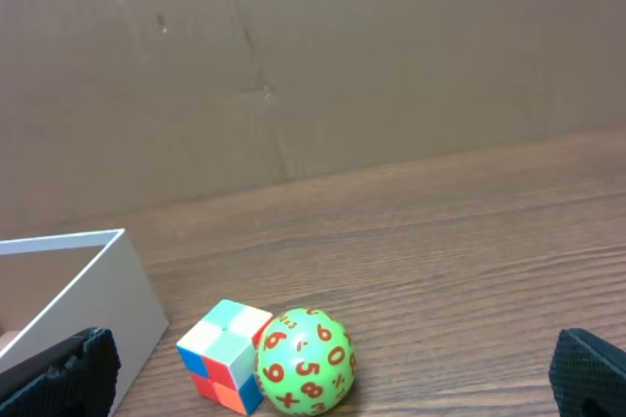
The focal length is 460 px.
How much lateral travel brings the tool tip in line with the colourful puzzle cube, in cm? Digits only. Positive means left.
+8
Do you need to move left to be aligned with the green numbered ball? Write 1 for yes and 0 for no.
1
